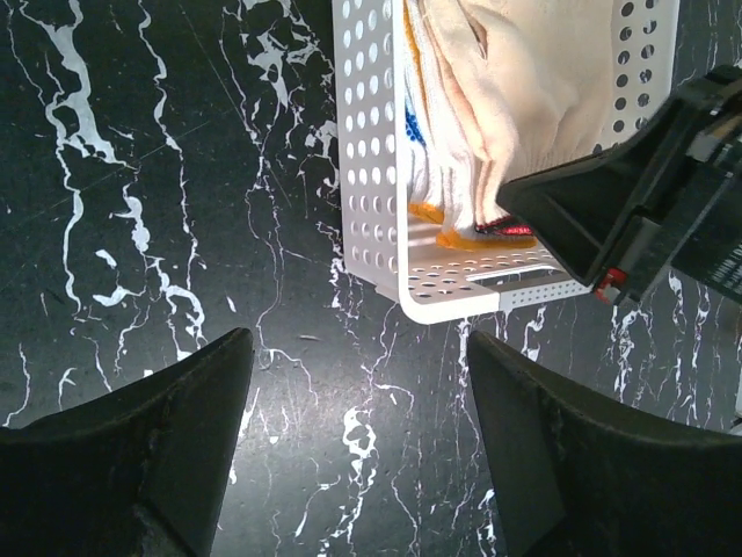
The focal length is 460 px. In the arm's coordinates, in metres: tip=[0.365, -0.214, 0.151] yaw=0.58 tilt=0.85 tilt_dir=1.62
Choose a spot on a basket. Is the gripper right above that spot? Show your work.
Basket: pixel (438, 284)
Spot straight below the gripper: (244, 280)
Gap right in the picture ≈ 0.096 m
Gap up in the picture ≈ -0.001 m
Picture right, in the arm's axes = (cos(yaw), sin(yaw)) = (cos(0.58), sin(0.58)) = (0.836, 0.548)
Picture up, in the arm's axes = (-sin(yaw), cos(yaw)) = (-0.548, 0.836)
Move = gap right × picture right + gap up × picture up = 0.096 × (0.836, 0.548) + (-0.001) × (-0.548, 0.836) = (0.081, 0.052) m
Goal = tip + move = (0.365, -0.214) + (0.081, 0.052) = (0.446, -0.162) m
Distance to move = √(0.081² + 0.052²) = 0.096 m
Lined up (within 0.02 m)? 0.096 ≥ 0.02, so no
